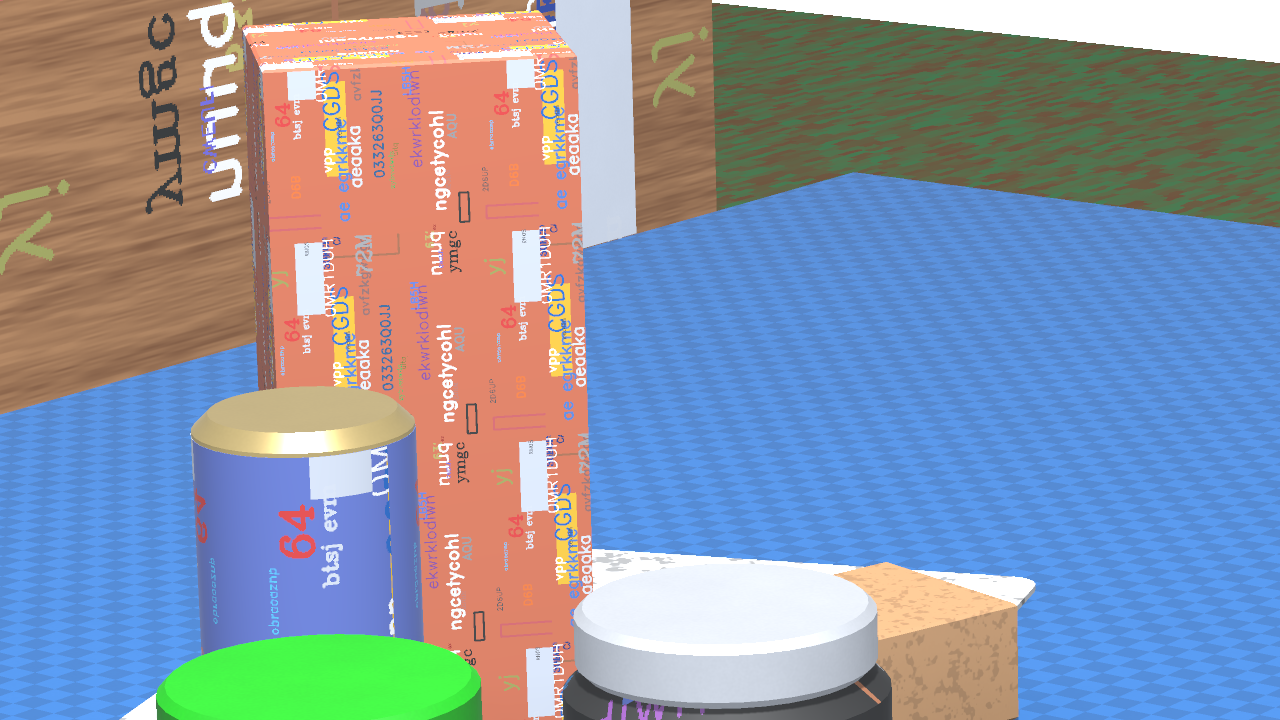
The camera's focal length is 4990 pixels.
Need the farther of the jar seen at (727,647) and pixel (234,309) from the camera. Answer in a sentence.
Between pixel (234,309) and the jar seen at (727,647), the one that lies farther from the camera is pixel (234,309).

Could you tell me how far apart the jar seen at (727,647) and pixel (427,119) really are (feet)? Answer in a sentence.
Pixel (427,119) lies at a distance from the jar seen at (727,647) of about 0.7 feet.

Say the depth of pixel (427,119). Use feet. Answer in a sentence.
The distance between the lens and pixel (427,119) is 4.1 feet.

What is the depth value of pixel (298,296) (feet)? Answer in a sentence.
Measured from the camera, pixel (298,296) is 4.1 feet away.

